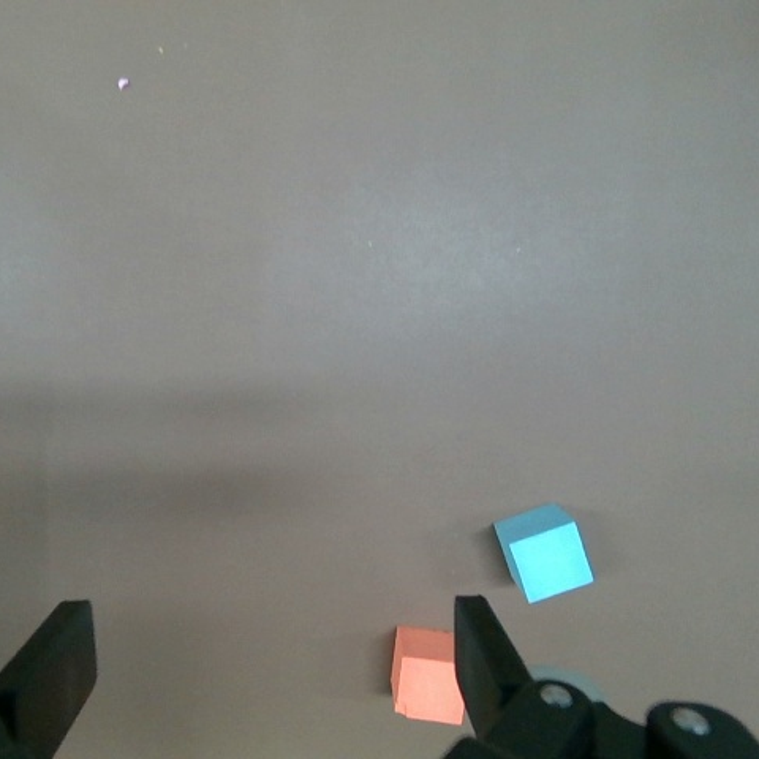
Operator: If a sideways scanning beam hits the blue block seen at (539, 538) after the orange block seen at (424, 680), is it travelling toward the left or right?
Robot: right
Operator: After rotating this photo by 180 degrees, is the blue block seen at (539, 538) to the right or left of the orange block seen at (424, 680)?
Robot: left
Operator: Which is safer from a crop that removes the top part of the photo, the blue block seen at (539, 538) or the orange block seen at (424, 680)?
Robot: the orange block
